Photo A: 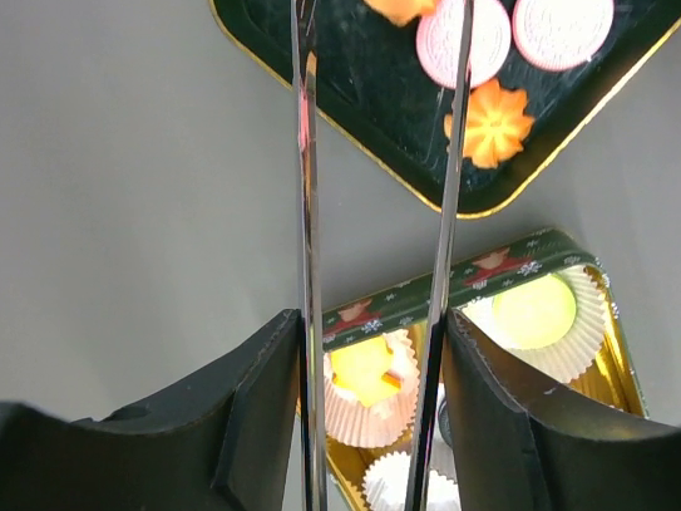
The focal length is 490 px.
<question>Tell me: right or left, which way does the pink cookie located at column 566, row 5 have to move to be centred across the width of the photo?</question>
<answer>left</answer>
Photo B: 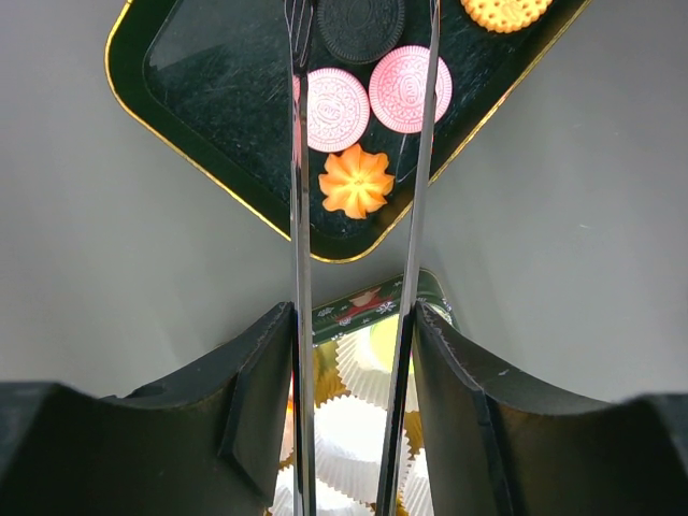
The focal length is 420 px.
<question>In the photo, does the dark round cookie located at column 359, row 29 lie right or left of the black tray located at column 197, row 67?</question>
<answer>right</answer>
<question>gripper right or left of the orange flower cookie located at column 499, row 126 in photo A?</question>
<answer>left</answer>
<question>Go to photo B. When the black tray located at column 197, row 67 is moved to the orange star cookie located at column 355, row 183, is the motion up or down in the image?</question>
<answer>down</answer>
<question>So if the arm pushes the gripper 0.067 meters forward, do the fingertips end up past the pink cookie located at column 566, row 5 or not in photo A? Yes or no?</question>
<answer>no</answer>
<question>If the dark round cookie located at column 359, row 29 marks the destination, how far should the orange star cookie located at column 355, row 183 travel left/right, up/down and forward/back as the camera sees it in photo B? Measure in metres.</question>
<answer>right: 0.002, up: 0.076, back: 0.023</answer>
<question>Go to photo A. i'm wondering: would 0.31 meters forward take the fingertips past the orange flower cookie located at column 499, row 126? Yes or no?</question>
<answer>yes</answer>
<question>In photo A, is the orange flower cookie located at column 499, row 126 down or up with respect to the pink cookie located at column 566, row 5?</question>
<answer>down</answer>
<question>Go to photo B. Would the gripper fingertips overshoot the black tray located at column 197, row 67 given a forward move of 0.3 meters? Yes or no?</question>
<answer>yes</answer>
